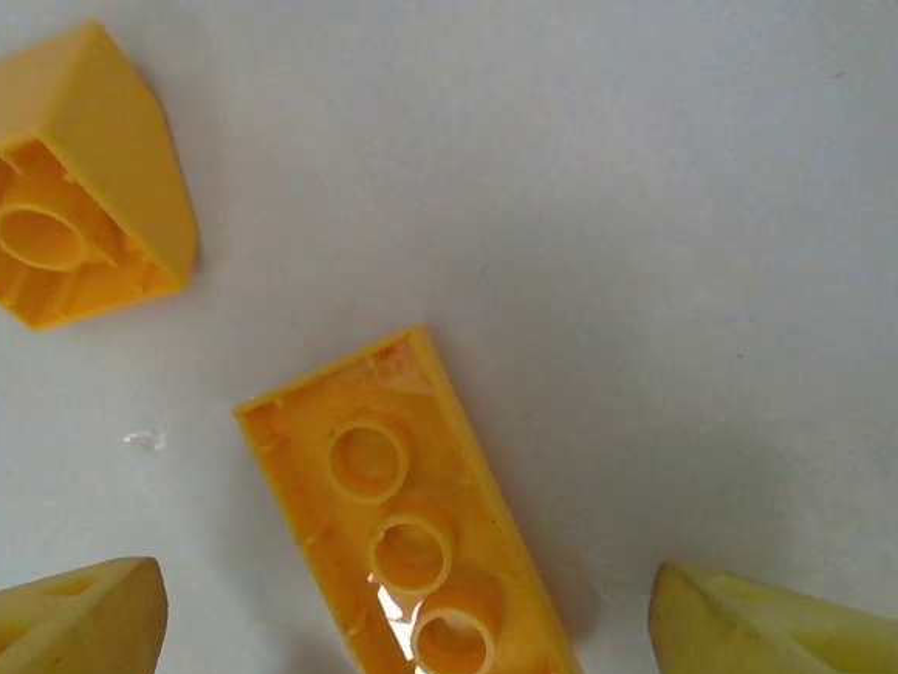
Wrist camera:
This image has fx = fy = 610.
> If the small yellow sloped lego at (54,178) and the long yellow lego at (411,550) were packed in a box in reverse order from how the photo shows them, which side would the small yellow sloped lego at (54,178) be on, right or left?
right
> From which side should air be blown at the small yellow sloped lego at (54,178) to move it toward the photo's middle, right or left?
left
> Sorting by position in the frame with the lowest in the image listed first, which of the long yellow lego at (411,550) or the small yellow sloped lego at (54,178) comes first?
the long yellow lego
> Reading the image line by line, starting at the top like a page of text, which of the long yellow lego at (411,550) or the small yellow sloped lego at (54,178) comes later?
the long yellow lego
